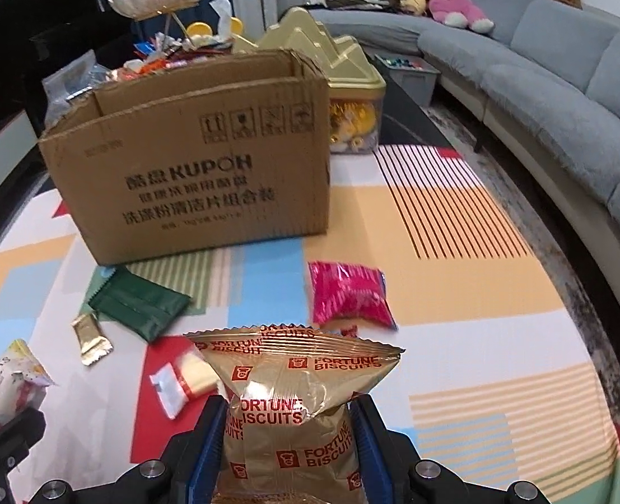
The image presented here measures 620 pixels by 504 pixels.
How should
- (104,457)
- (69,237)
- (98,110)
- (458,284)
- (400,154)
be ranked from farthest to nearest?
(400,154) → (69,237) → (98,110) → (458,284) → (104,457)

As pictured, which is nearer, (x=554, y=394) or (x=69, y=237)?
(x=554, y=394)

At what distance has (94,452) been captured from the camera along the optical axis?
0.599 feet

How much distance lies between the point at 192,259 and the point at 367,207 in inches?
7.37

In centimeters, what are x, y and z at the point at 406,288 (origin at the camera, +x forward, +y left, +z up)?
(28.7, -8.2, -2.9)

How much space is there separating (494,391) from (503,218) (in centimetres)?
21.7

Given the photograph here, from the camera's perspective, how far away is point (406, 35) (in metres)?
1.573

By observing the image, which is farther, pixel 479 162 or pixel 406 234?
pixel 479 162

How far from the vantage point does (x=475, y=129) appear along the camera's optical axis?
1411 millimetres

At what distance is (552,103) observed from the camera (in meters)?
0.748

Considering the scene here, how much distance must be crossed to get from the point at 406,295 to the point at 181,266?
20.5cm

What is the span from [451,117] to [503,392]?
5.402 feet

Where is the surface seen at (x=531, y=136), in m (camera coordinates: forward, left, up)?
(0.885, -0.692, 0.393)

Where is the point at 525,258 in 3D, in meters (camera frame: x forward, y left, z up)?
(0.313, -0.225, 0.002)

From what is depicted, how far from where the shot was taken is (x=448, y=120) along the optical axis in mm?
1516

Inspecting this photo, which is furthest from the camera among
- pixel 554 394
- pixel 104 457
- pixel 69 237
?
pixel 69 237

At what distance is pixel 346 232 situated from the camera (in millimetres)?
337

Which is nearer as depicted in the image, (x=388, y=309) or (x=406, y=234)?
(x=388, y=309)

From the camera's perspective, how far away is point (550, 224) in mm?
986

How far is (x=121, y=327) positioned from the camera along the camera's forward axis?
261 millimetres

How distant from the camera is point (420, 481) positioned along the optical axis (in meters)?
0.062

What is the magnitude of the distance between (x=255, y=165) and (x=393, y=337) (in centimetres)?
16.9

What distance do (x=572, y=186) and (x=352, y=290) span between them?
88.1 cm
